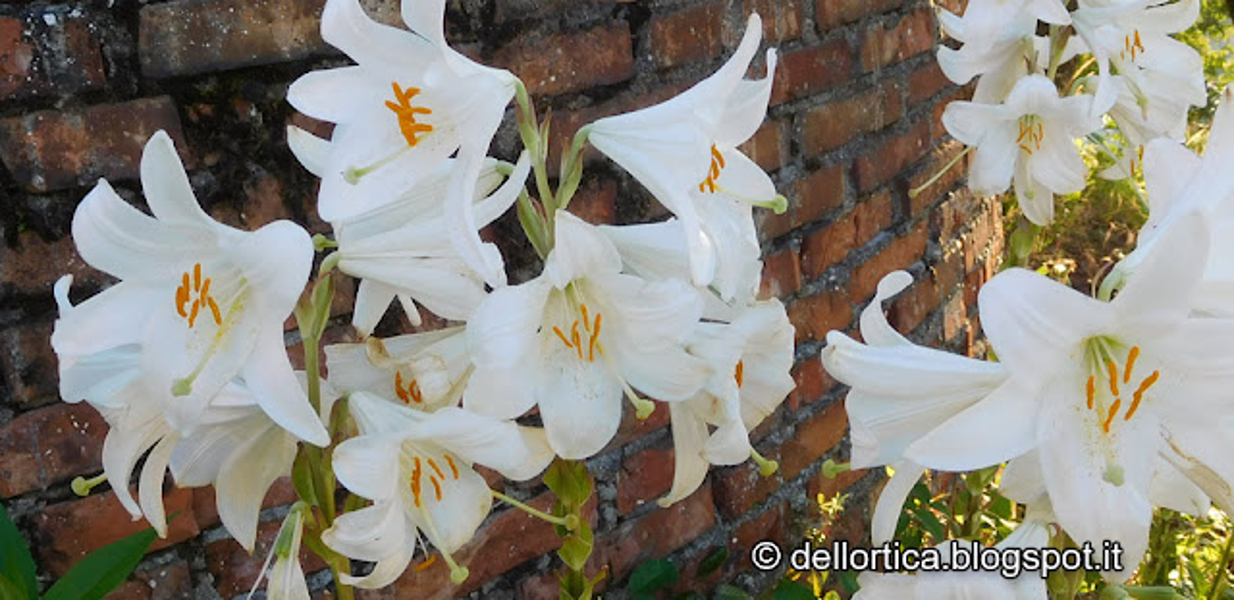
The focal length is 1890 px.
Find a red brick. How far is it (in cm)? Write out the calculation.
Location: (103, 527)
Opposite edges: (31, 541), (191, 510)
Span in pixels = sqrt((191 - 31)^2 + (541 - 510)^2) = 163 px
Physical span: about 15.0 cm
Depth = focal length * physical span / span in pixels = 1890 * 15.0 / 163 = 173.9 cm
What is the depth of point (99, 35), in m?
1.68
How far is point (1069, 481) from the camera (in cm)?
132.7
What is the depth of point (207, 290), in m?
1.34
